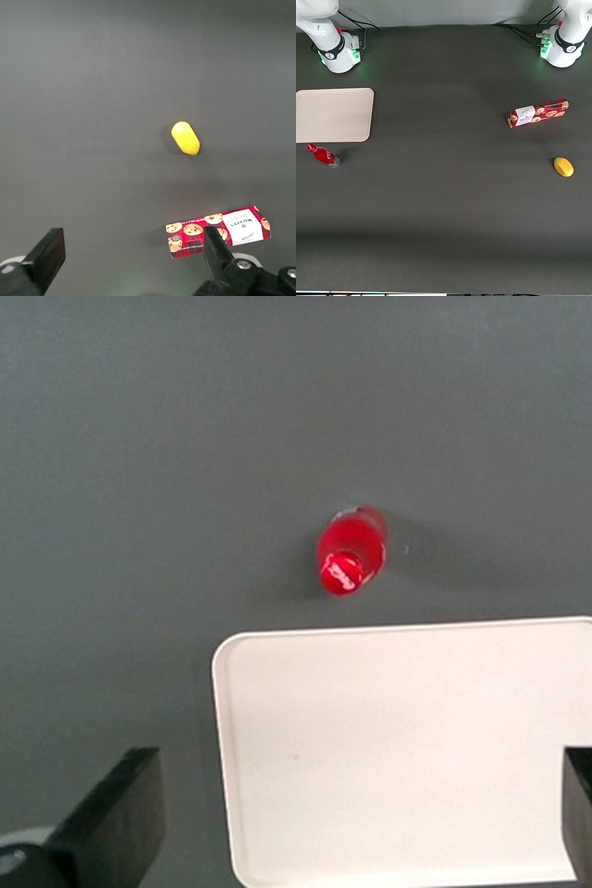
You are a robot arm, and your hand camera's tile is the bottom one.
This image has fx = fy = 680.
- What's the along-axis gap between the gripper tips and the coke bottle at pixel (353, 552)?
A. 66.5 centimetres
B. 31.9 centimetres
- B
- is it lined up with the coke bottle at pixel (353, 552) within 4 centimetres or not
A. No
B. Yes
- B
